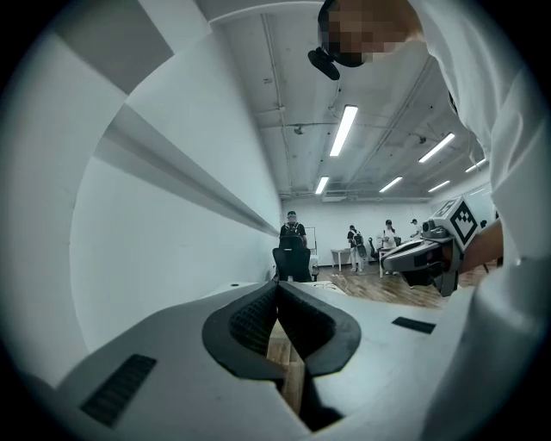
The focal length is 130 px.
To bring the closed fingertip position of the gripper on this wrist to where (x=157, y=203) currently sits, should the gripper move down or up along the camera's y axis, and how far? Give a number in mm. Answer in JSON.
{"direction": "up", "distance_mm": 136}

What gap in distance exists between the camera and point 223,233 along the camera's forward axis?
3.916 ft

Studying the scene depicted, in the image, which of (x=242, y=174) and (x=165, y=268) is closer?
(x=165, y=268)

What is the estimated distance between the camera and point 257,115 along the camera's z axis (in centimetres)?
180.3

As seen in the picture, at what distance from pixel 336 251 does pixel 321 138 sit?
4157 millimetres

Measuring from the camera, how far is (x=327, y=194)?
17.083ft

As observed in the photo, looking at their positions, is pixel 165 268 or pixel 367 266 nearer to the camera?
pixel 165 268

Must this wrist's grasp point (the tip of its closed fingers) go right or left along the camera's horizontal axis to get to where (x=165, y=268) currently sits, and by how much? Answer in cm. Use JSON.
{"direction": "left", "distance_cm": 57.8}

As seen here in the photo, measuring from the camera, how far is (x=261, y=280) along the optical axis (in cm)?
244.5

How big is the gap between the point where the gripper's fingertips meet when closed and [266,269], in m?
3.055

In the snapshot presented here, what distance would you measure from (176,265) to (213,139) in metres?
0.842

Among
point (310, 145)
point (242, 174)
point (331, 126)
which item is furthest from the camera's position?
point (310, 145)

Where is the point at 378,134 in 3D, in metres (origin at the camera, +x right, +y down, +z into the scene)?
(2.513, -2.063, 2.308)

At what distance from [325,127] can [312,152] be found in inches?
34.58

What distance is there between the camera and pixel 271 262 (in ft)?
12.036

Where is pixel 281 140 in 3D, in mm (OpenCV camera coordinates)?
(147, -1704, 2544)

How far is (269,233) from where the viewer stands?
3.656 m

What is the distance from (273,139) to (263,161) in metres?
0.567

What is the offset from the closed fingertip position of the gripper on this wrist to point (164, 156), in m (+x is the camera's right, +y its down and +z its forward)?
(-0.567, -0.380, 0.400)

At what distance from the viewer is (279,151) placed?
2.886 metres

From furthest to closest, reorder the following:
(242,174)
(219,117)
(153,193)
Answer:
(242,174)
(219,117)
(153,193)

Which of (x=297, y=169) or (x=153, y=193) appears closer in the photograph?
(x=153, y=193)

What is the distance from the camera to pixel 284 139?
7.430ft

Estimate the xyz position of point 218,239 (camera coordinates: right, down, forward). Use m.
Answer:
(-0.496, 0.168, 1.096)

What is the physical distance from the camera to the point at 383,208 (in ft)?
16.843

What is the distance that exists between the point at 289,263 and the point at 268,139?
7.981 feet

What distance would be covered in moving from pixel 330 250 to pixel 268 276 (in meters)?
3.549
